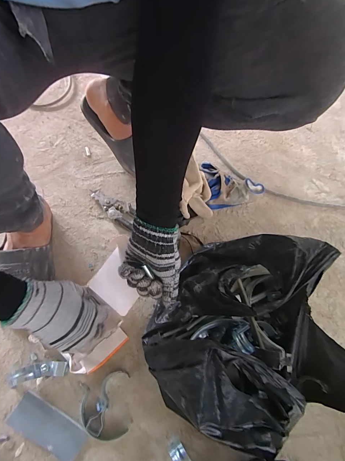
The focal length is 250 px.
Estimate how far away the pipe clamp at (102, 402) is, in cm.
44.2
